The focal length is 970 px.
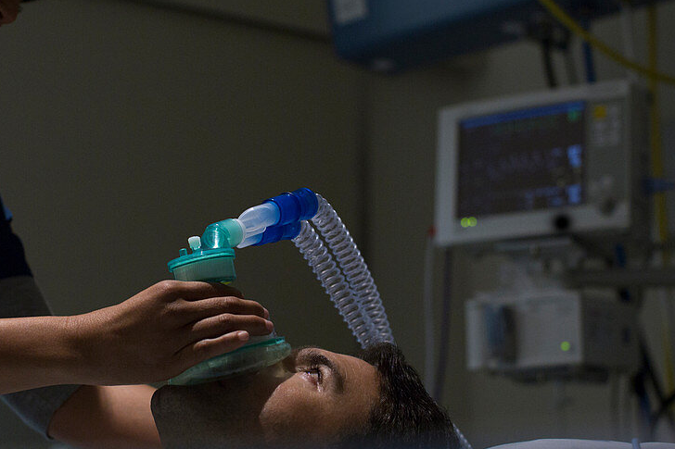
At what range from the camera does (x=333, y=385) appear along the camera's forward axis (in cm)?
108

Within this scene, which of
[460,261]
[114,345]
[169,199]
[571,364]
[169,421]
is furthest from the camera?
[460,261]

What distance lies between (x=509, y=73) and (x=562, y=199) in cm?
125

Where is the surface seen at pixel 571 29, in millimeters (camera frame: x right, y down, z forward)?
(583, -488, 2477)

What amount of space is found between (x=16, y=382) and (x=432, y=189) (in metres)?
2.44

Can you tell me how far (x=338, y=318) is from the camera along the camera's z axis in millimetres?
1516

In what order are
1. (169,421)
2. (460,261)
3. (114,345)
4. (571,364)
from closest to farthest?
(114,345), (169,421), (571,364), (460,261)

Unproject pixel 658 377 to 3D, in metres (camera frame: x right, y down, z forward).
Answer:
(0.91, 0.43, 2.80)

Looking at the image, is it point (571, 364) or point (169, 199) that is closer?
point (571, 364)

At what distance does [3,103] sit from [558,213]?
57.2 inches

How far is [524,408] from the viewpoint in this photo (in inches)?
125

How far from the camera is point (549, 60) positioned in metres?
2.73

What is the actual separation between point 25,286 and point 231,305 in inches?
22.4

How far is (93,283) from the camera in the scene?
243 centimetres

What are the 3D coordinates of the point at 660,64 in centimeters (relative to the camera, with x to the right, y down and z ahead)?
(95, -47, 295)

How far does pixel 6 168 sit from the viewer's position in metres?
2.54

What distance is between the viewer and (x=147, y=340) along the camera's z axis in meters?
0.84

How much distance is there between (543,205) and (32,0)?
4.33ft

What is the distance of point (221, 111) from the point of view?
2.81 meters

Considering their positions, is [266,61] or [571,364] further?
[266,61]

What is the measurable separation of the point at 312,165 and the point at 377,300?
1720 millimetres

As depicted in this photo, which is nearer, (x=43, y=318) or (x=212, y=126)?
(x=43, y=318)

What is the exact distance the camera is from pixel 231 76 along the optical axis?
2.90m
